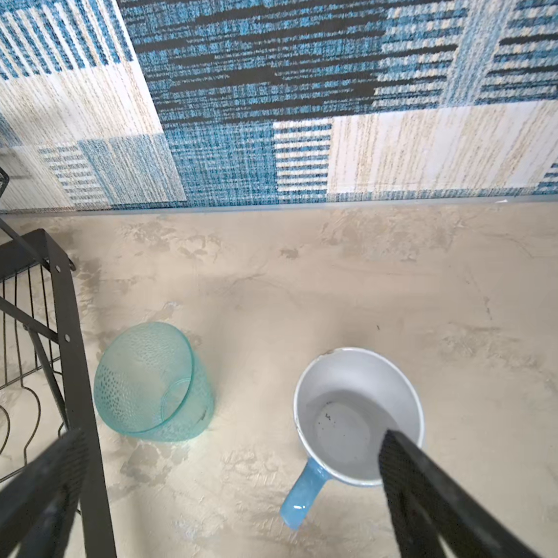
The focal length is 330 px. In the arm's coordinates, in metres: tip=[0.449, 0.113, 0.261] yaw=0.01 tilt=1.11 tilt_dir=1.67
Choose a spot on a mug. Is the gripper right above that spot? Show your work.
Mug: at (353, 412)
Spot straight below the gripper: (283, 506)
Gap right in the picture ≈ 0.071 m
Gap up in the picture ≈ 0.067 m
Picture right, in the arm's axes = (cos(yaw), sin(yaw)) = (cos(0.01), sin(0.01)) = (1.000, 0.010)
Picture up, in the arm's axes = (-sin(yaw), cos(yaw)) = (-0.010, 1.000)
Move = gap right × picture right + gap up × picture up = 0.071 × (1.000, 0.010) + 0.067 × (-0.010, 1.000) = (0.070, 0.068) m
New position = tip + move = (0.449, 0.113) + (0.070, 0.068) = (0.519, 0.181) m
Length of the move = √(0.070² + 0.068²) = 0.098 m
Lined up (within 0.02 m)? 0.098 ≥ 0.02, so no
